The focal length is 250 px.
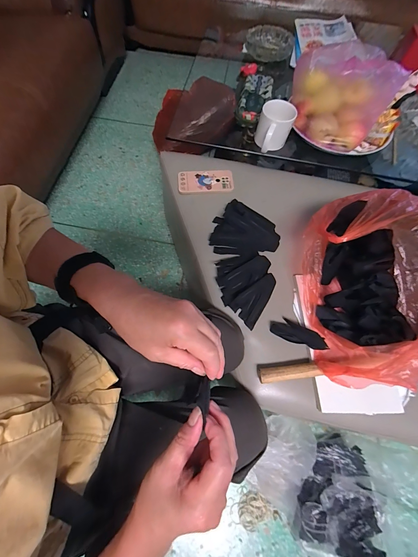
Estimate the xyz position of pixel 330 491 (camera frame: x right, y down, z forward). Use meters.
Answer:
(0.298, 0.531, 0.700)

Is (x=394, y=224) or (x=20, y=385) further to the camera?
(x=394, y=224)

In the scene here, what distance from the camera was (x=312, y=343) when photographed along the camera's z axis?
54.2 cm

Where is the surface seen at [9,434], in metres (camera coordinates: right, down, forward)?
(-0.167, 0.128, 0.207)

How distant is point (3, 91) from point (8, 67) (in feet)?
0.326

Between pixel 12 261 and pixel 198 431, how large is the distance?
267 millimetres

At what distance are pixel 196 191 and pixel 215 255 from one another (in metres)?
0.193

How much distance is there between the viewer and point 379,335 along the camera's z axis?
499 millimetres

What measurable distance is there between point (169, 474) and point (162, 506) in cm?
2.4

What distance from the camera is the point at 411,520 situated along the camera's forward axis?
0.731 meters

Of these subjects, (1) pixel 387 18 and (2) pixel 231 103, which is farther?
(1) pixel 387 18

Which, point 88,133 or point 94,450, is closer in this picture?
point 94,450

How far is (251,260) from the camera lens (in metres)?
0.582

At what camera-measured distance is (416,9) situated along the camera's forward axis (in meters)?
1.225

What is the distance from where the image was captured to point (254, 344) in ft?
1.862

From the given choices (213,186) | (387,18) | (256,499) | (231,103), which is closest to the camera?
(213,186)

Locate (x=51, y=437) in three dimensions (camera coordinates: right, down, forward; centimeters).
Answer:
(-16.8, 16.6, 26.6)

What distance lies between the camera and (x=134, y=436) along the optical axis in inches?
17.76

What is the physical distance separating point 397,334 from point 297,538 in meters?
0.653

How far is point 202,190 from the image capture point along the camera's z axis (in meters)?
0.677

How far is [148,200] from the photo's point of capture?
107.1 cm

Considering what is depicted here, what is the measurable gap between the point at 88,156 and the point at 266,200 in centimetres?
89.8

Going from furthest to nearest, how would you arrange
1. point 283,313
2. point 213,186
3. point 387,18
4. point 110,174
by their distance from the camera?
point 387,18
point 110,174
point 213,186
point 283,313
